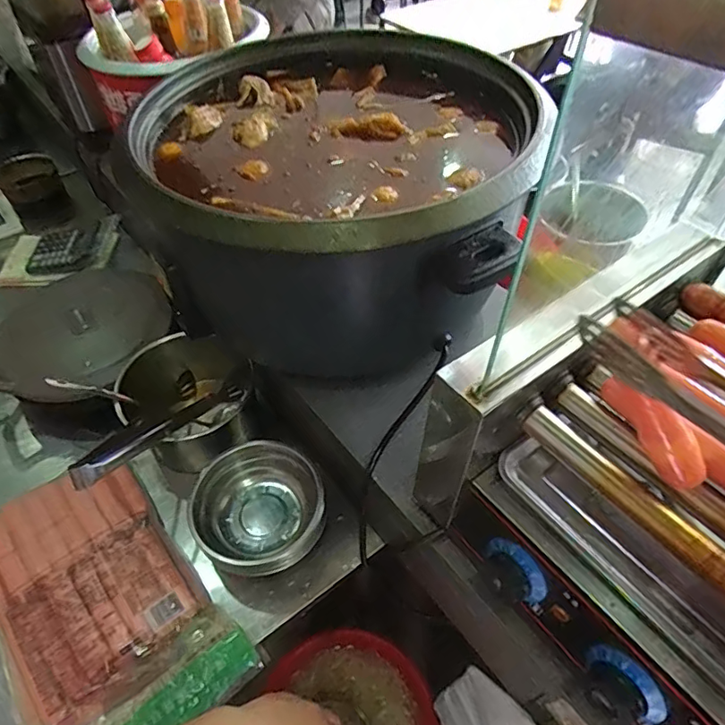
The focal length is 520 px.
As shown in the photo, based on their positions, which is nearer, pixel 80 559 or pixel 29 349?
pixel 80 559

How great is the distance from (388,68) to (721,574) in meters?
0.660

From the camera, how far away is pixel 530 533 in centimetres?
43.7

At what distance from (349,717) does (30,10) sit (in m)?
1.523

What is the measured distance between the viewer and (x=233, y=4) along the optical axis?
2.674 feet

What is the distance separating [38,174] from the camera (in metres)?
1.111

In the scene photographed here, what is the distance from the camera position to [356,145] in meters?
0.611

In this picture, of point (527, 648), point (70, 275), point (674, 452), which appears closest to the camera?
point (674, 452)

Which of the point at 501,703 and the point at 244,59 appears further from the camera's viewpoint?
the point at 244,59

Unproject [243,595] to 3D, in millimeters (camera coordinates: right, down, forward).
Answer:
(-145, 283, 611)

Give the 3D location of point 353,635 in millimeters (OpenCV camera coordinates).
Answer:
(-20, 535, 996)

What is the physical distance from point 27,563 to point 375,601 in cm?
62.7

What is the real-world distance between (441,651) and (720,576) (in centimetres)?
81.5

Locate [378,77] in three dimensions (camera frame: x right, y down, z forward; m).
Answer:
(0.019, -0.382, 0.721)

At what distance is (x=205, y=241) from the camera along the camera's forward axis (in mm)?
467

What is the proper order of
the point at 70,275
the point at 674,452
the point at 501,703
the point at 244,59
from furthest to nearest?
the point at 70,275 > the point at 244,59 > the point at 501,703 > the point at 674,452

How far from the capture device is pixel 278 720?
424mm

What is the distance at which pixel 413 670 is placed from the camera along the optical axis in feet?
3.260

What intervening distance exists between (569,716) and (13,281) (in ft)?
3.531

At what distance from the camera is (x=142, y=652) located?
531 millimetres

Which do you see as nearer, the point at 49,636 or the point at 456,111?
the point at 49,636

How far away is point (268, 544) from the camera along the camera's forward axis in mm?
628

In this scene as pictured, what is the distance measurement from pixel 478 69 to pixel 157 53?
45.1 centimetres
